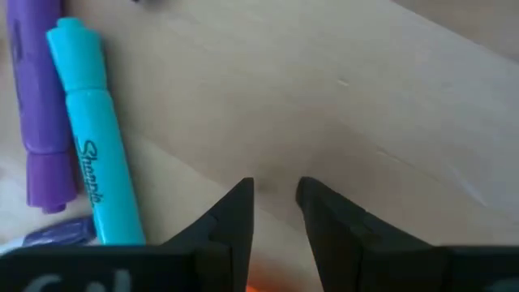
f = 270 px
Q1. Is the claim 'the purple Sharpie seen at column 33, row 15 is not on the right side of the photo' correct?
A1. yes

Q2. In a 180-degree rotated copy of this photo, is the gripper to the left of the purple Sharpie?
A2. yes

